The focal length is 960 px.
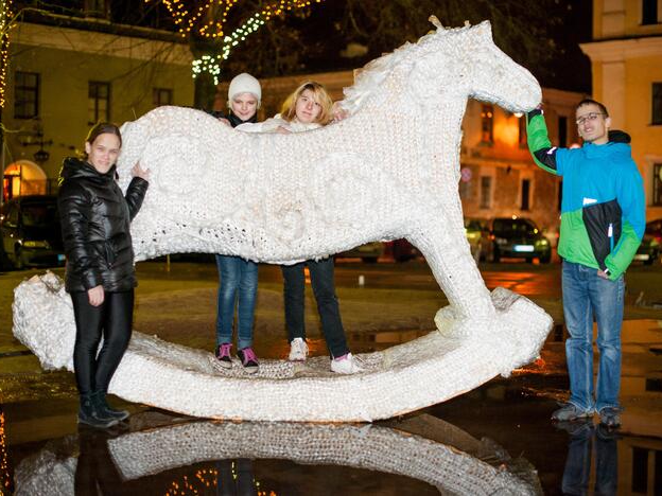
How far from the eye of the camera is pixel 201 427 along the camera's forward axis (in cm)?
544

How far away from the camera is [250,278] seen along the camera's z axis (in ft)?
21.8

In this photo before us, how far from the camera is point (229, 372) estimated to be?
648 cm

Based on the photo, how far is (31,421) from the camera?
226 inches

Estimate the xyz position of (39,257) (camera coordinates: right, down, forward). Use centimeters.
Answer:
(-662, 21, 2194)

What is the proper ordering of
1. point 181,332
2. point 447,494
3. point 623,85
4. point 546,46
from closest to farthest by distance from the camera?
1. point 447,494
2. point 181,332
3. point 546,46
4. point 623,85

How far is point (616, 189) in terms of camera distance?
19.0 feet

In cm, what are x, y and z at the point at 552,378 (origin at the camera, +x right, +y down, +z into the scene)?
(164, 97, 710)

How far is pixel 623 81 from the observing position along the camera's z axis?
38055 mm

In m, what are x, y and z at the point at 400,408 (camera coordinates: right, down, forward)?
(0.39, 0.90, 5.39)

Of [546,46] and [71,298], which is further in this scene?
[546,46]

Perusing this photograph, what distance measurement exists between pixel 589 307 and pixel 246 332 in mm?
2328

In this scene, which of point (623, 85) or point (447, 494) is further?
point (623, 85)

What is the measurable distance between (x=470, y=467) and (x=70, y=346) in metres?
2.48

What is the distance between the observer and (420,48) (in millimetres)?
5791

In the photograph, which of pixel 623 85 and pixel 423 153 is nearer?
pixel 423 153

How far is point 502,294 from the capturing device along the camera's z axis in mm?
6004

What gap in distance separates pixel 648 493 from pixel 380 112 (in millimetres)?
2669

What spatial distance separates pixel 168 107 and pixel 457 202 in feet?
5.98

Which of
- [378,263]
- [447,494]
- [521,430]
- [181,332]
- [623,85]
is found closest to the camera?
[447,494]

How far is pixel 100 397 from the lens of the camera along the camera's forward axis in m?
5.56

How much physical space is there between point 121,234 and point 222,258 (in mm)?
1117

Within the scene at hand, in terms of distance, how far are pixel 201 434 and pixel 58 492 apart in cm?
114
